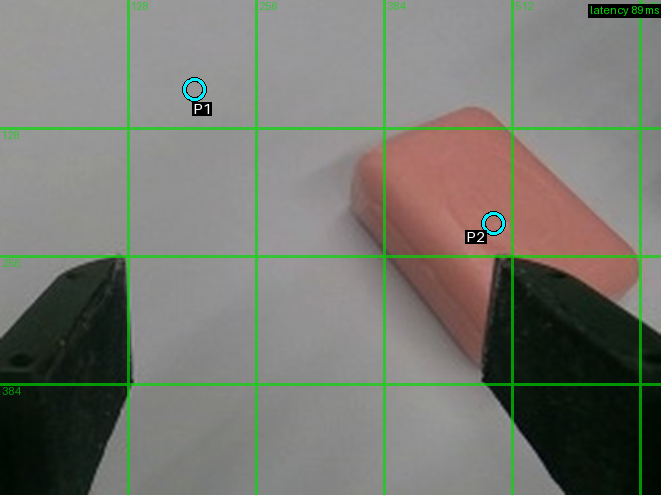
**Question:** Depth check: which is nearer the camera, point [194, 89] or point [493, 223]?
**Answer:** point [493, 223]

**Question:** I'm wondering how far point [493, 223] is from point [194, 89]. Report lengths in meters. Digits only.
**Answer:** 0.126

